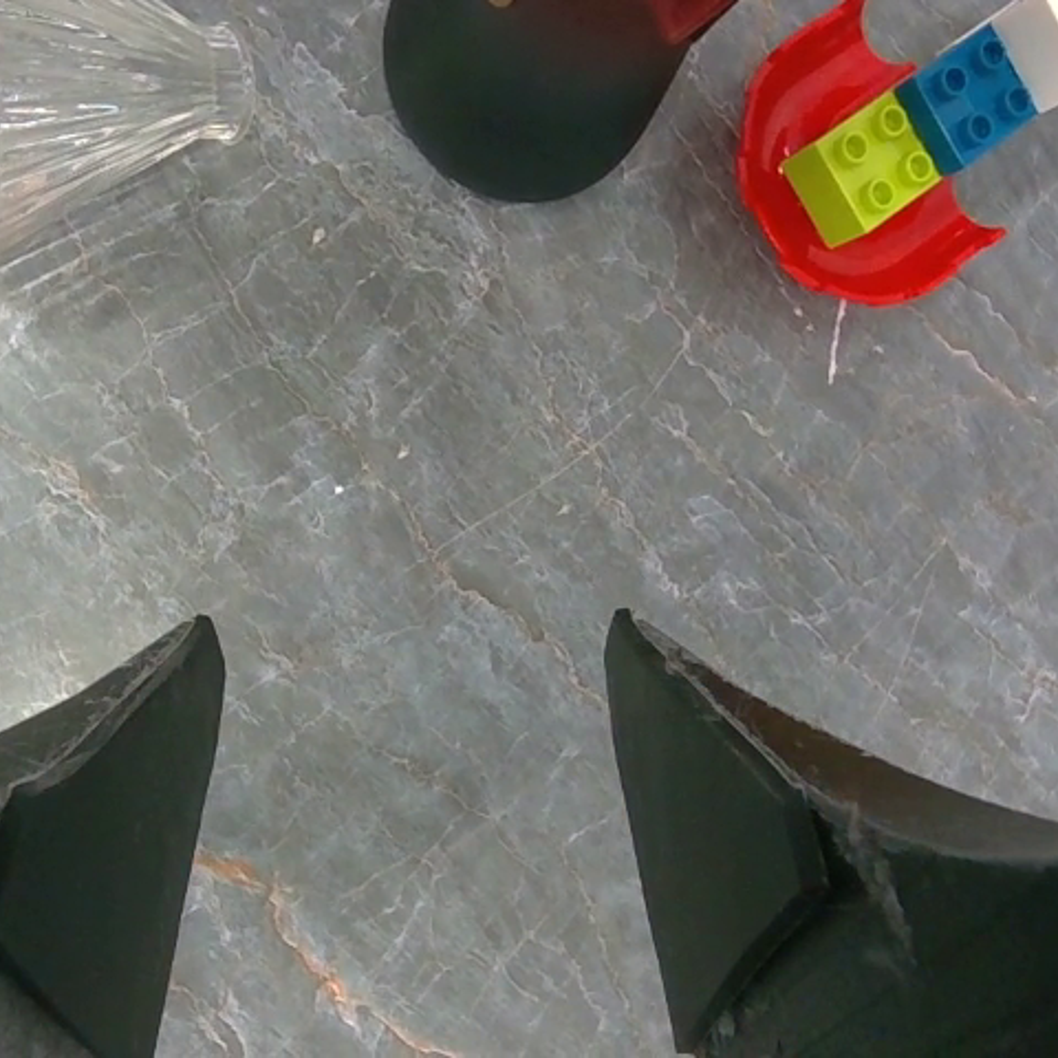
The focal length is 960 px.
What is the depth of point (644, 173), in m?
0.32
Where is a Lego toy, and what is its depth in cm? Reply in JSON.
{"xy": [962, 98], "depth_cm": 28.3}
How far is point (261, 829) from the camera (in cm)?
30.0
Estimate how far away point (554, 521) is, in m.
0.32
